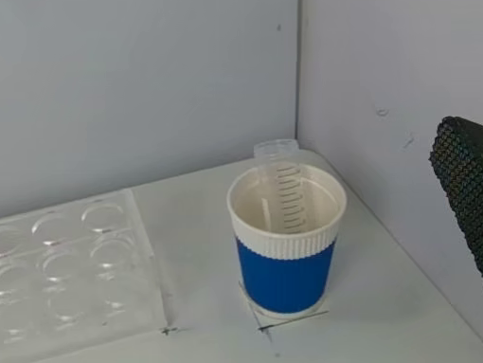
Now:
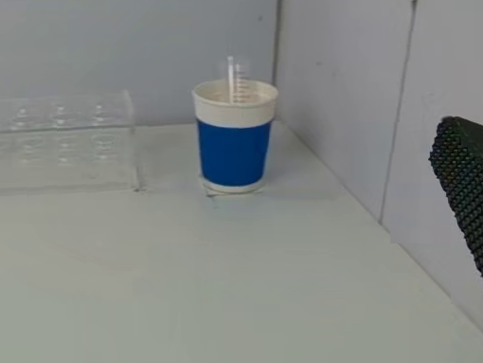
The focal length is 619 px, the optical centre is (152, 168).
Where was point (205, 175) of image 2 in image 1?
[252, 297]
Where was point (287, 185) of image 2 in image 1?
[356, 284]
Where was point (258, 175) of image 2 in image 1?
[320, 292]
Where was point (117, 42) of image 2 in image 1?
[92, 90]
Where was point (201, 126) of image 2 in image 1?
[244, 249]
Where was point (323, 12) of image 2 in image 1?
[376, 46]
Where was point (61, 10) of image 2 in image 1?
[10, 67]
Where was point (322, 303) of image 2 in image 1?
out of view
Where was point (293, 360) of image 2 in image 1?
out of view
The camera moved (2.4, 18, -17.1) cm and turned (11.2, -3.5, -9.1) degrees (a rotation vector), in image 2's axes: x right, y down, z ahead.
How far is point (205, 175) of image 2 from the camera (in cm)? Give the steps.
In image 1: (252, 297)
Lens distortion: small
Corrected for the turn = (252, 297) rotated by (-11.2, 3.5, 9.1) degrees = (266, 451)
Shift in y = 451 - 175 = 276 px
Pixels from centre = 451 - 168 = 283 px
Depth = (focal length · move down - pixels from centre · move ahead) / shift = (619 · 18 - 283 · (-17.1)) / 276 = (11142 - (-4839.3)) / 276 = 15981.3 / 276 = 57.9 cm
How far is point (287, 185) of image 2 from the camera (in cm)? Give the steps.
In image 1: (356, 284)
Lens distortion: small
Corrected for the turn = (356, 284) rotated by (-11.2, 3.5, 9.1) degrees = (381, 457)
Shift in y = 457 - 185 = 272 px
Pixels from centre = 457 - 168 = 289 px
Depth = (focal length · move down - pixels from centre · move ahead) / shift = (619 · 18 - 289 · (-17.1)) / 272 = (11142 - (-4941.9)) / 272 = 16083.9 / 272 = 59.1 cm
